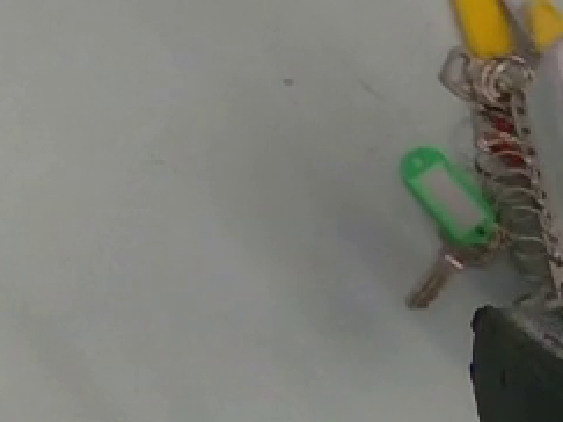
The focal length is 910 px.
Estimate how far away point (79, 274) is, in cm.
35.0
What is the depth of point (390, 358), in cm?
35.8
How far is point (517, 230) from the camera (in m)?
0.38
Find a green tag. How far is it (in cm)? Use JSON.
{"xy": [441, 184], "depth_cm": 38.8}
